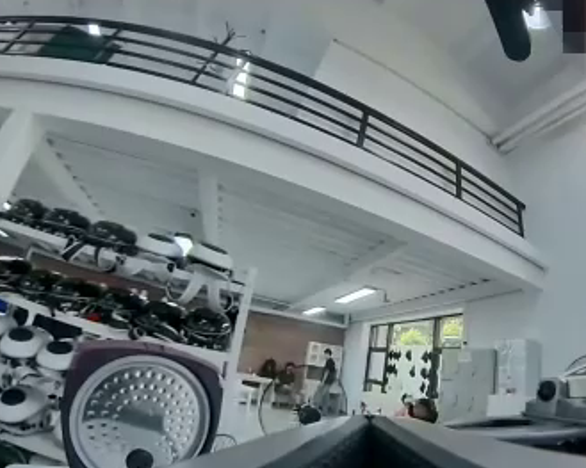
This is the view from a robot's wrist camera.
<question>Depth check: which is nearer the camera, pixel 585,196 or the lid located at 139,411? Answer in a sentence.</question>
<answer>Measured from the camera, the closer of pixel 585,196 and the lid located at 139,411 is the lid located at 139,411.</answer>
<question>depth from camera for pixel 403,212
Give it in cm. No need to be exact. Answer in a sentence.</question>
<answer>Pixel 403,212 lies at roughly 214 centimetres from the camera.</answer>
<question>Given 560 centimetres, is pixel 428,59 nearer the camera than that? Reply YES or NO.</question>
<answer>YES</answer>
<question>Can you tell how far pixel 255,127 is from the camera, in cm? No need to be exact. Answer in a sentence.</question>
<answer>The range from the camera to pixel 255,127 is 194 centimetres.</answer>
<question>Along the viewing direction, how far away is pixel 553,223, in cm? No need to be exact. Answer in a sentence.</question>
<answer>From the viewpoint of this photo, pixel 553,223 is 248 centimetres away.</answer>
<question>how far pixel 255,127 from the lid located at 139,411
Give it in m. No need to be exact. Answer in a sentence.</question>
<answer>The distance from pixel 255,127 to the lid located at 139,411 is 1.87 metres.</answer>
